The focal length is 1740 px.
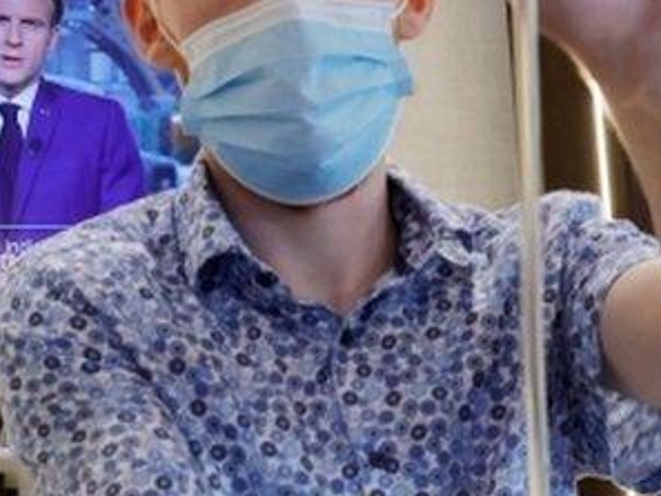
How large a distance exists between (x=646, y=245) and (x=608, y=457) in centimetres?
16

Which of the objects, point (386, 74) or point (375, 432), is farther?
point (386, 74)

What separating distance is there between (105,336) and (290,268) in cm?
20

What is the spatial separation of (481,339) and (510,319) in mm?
35

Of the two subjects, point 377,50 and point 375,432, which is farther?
point 377,50

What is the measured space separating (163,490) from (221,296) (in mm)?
247

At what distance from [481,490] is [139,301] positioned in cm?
27

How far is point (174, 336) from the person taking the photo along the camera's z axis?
1.19m

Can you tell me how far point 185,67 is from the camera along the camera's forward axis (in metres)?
1.44

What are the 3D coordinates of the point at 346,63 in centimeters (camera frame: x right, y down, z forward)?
(1, -14, 137)

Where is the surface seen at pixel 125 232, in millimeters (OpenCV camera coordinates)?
(-155, -12, 1315)

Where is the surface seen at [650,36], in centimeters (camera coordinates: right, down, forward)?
(14, -9, 81)

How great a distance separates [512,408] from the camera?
3.98 feet

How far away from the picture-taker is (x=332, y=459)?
46.5 inches

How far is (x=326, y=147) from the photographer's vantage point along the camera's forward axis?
1368 millimetres

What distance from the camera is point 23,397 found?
3.75 feet

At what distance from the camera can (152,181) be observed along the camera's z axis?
10.9 feet

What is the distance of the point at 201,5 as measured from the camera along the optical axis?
136 cm

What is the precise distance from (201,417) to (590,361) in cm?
29

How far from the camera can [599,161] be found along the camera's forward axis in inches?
128
